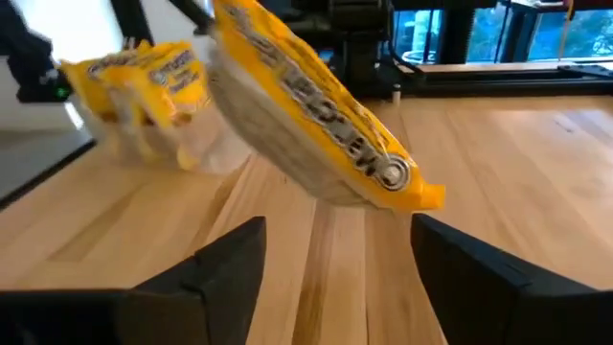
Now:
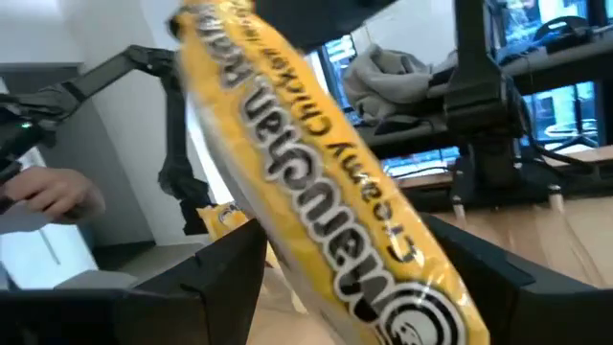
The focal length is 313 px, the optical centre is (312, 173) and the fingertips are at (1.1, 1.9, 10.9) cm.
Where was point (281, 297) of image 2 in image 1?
[162, 156]
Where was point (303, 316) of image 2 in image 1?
[186, 172]
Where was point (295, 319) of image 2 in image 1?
[176, 175]
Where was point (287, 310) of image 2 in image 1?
[168, 167]
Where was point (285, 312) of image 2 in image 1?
[165, 169]
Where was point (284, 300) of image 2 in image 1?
[168, 159]
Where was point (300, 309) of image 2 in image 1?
[185, 165]
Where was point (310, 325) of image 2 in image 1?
[192, 178]
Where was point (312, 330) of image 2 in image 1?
[194, 181]
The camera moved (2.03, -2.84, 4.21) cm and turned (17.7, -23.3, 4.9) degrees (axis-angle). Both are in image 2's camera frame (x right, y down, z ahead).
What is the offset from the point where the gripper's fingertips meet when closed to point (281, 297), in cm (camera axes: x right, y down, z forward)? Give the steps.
Same point in image 1: (162, 156)
Lens distortion: small
Corrected for the turn = (162, 156) rotated by (-17.7, 23.3, -4.9) degrees = (301, 259)
Disparity in y = 259 - 297 = -38 px
Pixels from centre = 259 - 173 = 86 px
Depth = (focal length * move down - pixels from centre * move ahead) / disparity = (313 * (-2.84) - 86 * 4.21) / (-38) = (-888.92 - 362.06) / (-38) = -1250.98 / (-38) = 32.9 cm
Right of the camera ≈ -3.4 cm
Down from the camera ≈ 13.1 cm
Offset = (right, down, depth) - fingertips = (-3.4, 13.1, 32.9) - (1.1, 1.9, 10.9) = (-4.5, 11.2, 22.0) cm
Would closing now pinch that exact spot? no
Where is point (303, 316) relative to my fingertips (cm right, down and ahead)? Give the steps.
Same point in image 1: (186, 172)
Lens distortion: small
Corrected for the turn = (186, 172) rotated by (-17.7, 23.3, -4.9) degrees = (322, 275)
Disparity in y = 275 - 316 = -41 px
Pixels from centre = 275 - 173 = 102 px
Depth = (focal length * move down - pixels from centre * move ahead) / disparity = (313 * (-2.84) - 102 * 4.21) / (-41) = (-888.92 - 429.42) / (-41) = -1318.34 / (-41) = 32.2 cm
Right of the camera ≈ -1.0 cm
Down from the camera ≈ 14.9 cm
Offset = (right, down, depth) - fingertips = (-1.0, 14.9, 32.2) - (1.1, 1.9, 10.9) = (-2.1, 13.0, 21.3) cm
Would closing now pinch that exact spot? no
